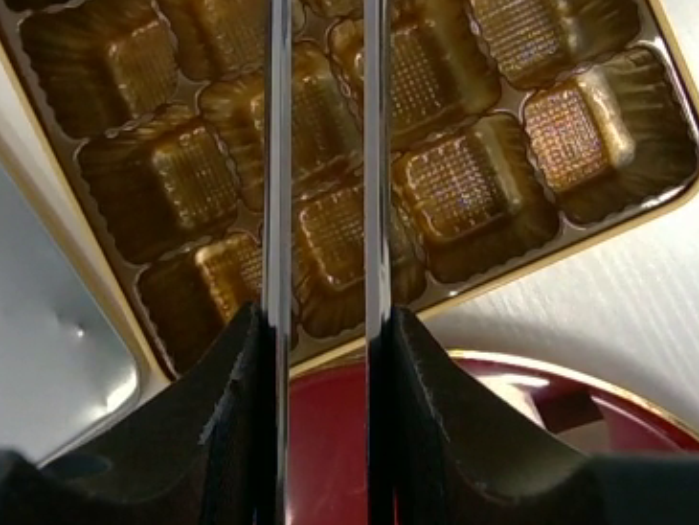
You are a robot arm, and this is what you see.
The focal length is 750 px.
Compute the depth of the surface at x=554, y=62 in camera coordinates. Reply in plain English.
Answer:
The surface at x=554, y=62 appears at a camera distance of 25.4 cm.
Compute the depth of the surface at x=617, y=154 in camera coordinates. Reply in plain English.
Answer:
The surface at x=617, y=154 appears at a camera distance of 25.8 cm.
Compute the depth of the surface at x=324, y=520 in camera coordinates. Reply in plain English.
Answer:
The surface at x=324, y=520 appears at a camera distance of 29.6 cm.
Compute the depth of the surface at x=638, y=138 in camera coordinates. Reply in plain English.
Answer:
The surface at x=638, y=138 appears at a camera distance of 25.0 cm.
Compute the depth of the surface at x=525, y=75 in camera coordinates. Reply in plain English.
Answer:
The surface at x=525, y=75 appears at a camera distance of 25.6 cm.
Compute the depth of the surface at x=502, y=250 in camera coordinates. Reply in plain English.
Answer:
The surface at x=502, y=250 appears at a camera distance of 23.5 cm.
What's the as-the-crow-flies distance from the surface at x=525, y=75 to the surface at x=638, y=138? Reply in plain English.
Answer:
The surface at x=525, y=75 and the surface at x=638, y=138 are 4.3 cm apart.
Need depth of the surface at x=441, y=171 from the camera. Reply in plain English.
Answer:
Looking through the camera, the surface at x=441, y=171 is about 26.1 cm away.
